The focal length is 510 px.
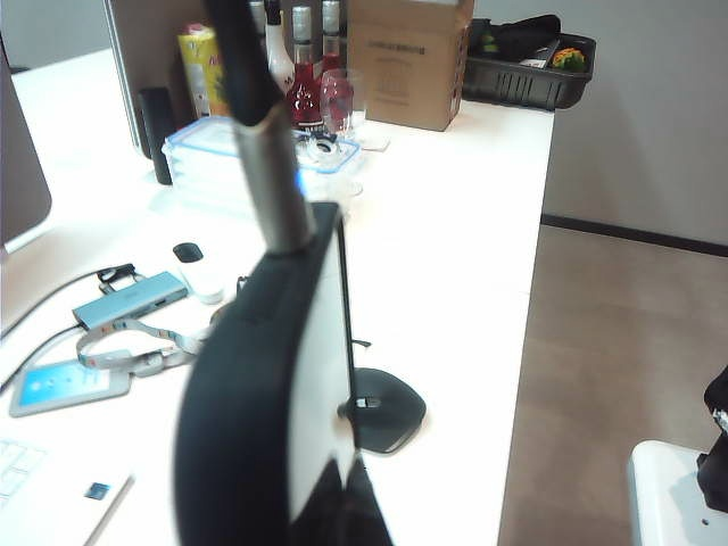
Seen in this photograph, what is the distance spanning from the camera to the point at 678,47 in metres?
1.876

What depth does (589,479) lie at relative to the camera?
4.358ft

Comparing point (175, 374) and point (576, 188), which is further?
point (576, 188)

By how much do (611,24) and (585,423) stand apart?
144.0 cm

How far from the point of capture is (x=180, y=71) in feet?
3.129

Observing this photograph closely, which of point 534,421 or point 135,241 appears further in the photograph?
point 534,421

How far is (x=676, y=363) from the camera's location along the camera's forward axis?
1.699 metres

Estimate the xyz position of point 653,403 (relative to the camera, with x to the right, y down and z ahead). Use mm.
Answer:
(835, 386, 1551)

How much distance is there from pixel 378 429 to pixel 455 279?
0.304 meters

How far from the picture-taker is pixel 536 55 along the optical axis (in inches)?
60.23

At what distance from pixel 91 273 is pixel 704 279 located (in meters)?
2.229

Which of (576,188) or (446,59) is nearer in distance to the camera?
(446,59)

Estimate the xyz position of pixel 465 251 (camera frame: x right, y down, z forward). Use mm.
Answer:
(142, -34, 799)

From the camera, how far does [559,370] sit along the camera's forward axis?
1.640 m

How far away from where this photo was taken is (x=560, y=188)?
231.5 cm

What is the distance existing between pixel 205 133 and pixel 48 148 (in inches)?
17.12

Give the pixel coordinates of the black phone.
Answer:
[269,388]

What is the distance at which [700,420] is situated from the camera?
59.24 inches
